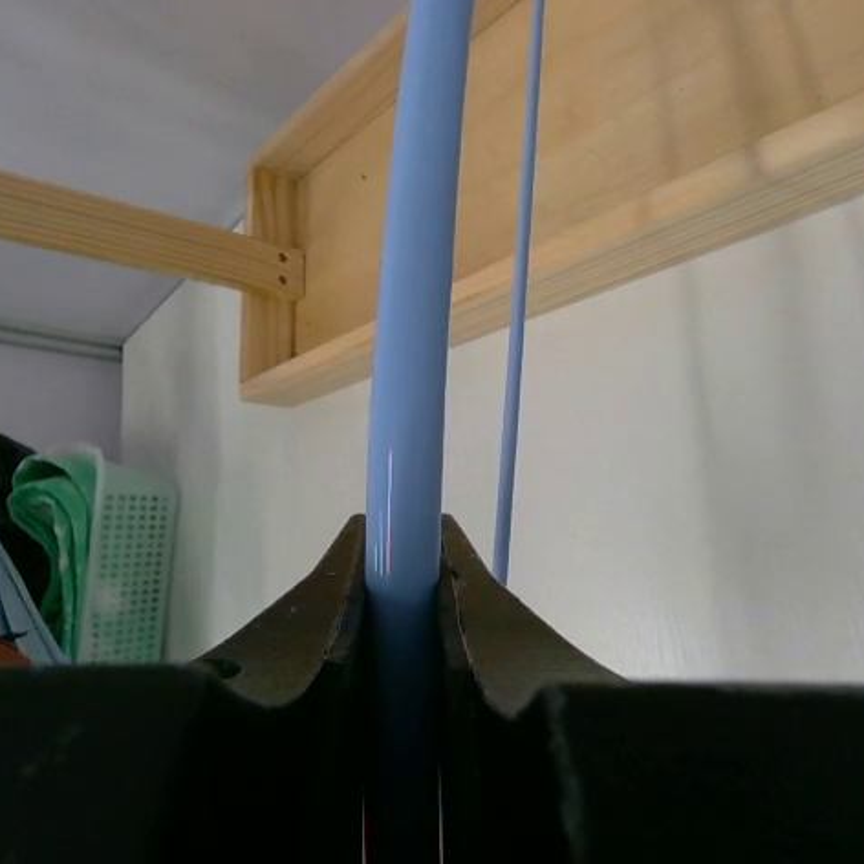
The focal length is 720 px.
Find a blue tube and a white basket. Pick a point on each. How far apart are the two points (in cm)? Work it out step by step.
Blue tube: pixel (405, 465), depth ≈ 10.1 cm
White basket: pixel (136, 506), depth ≈ 79.4 cm
Gap across the image ≈ 32.5 cm
Depth gap = 79.4 - 10.1 = 69.3 cm
Straight-line distance = √(gap across the image² + depth gap²) = √(32.5² + 69.3²) = 76.5 cm
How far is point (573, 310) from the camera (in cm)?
42.2
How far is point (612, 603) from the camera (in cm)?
37.9
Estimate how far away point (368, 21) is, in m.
0.597
